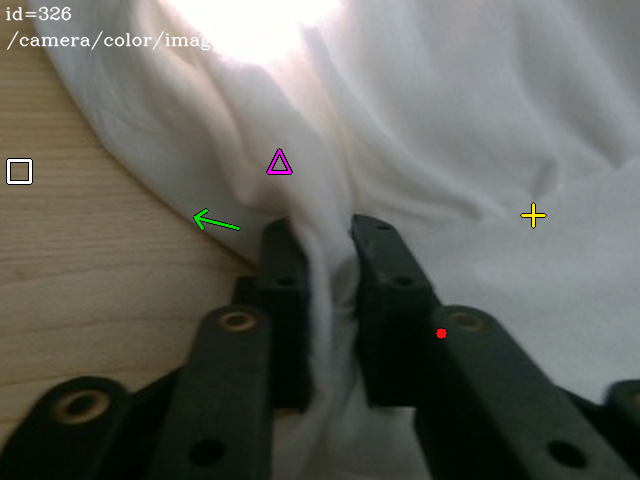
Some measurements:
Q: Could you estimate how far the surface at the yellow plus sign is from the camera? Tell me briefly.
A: Roughly 142 mm from the viewpoint.
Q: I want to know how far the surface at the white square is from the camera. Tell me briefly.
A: Close to 108 mm.
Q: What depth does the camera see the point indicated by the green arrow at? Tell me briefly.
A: Roughly 99 mm from the viewpoint.
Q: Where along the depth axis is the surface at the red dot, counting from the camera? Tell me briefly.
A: About 71 mm from the camera.
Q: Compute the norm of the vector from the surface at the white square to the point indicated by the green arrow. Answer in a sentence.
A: The distance is about 53 mm.
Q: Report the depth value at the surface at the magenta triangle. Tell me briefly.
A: Maybe 96 mm.
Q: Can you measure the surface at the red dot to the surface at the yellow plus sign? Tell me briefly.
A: Looks like 89 mm.
